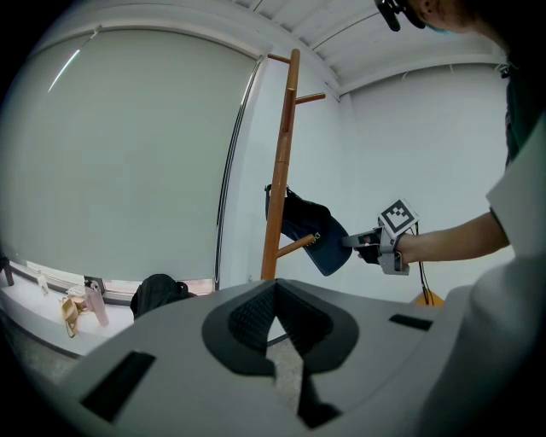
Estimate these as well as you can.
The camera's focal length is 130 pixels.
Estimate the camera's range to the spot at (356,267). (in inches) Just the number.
36.4

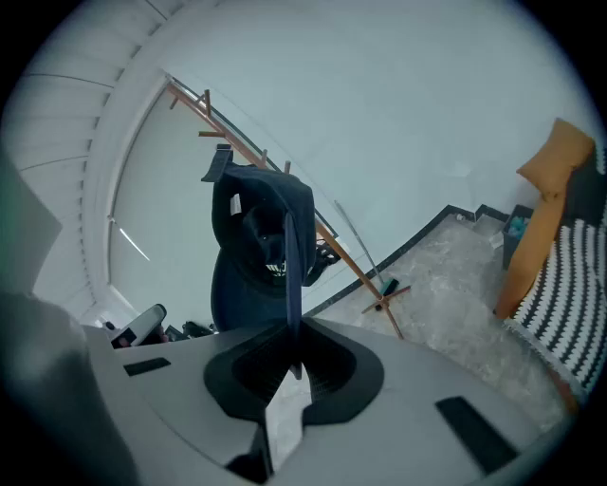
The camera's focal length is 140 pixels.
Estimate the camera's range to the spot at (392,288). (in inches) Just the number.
34.6

